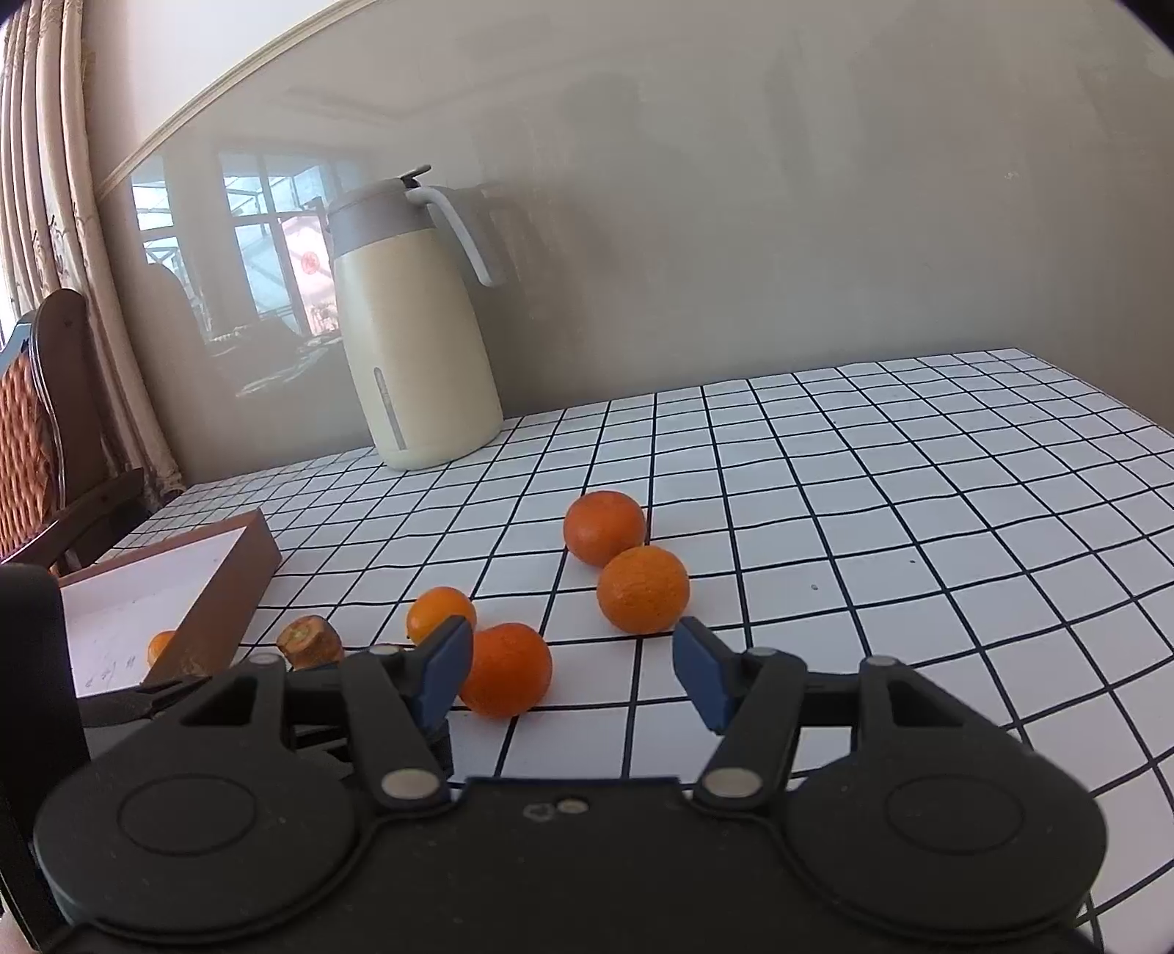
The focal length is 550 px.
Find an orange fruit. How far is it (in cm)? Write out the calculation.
Pixel: (642, 591)
Edges: (598, 602), (688, 579)
Size in pixels = √((688 − 598)² + (602 − 579)²) = 93 px
True size ≈ 3.9 cm
Depth = focal length × true size / size in pixels = 550 × 3.9 / 93 = 23.1 cm
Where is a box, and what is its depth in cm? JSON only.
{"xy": [111, 601], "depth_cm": 37.0}
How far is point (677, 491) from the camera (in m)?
0.348
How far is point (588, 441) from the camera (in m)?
0.464
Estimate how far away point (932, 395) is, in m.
0.388
